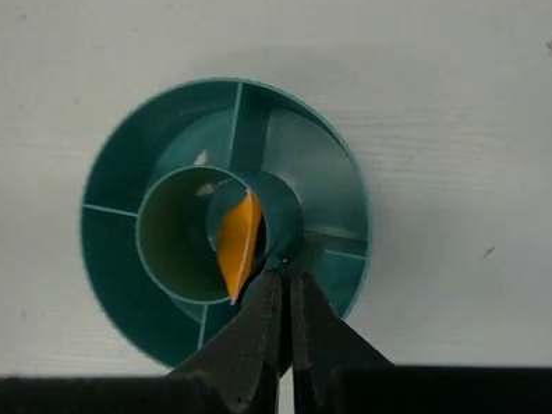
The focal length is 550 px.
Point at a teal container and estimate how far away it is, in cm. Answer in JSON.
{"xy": [117, 279], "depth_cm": 29.9}
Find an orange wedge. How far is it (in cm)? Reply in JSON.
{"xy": [239, 243], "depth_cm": 23.1}
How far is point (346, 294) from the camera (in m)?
0.27
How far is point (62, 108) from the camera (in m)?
0.38
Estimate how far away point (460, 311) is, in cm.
33.8
